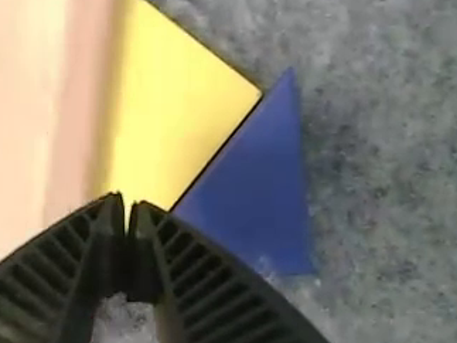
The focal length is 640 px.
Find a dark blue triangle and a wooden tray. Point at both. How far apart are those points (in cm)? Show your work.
Dark blue triangle: at (261, 186), depth ≈ 14.9 cm
Wooden tray: at (88, 58), depth ≈ 16.2 cm
Difference in the image plane ≈ 5.2 cm
Depth difference = 16.2 − 14.9 = 1.3 cm
Total distance = √(difference in the image plane² + depth difference²) = √(5.2² + 1.3²) = 5.4 cm
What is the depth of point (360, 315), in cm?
15.3
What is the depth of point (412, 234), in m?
0.154
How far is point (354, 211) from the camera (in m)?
0.155
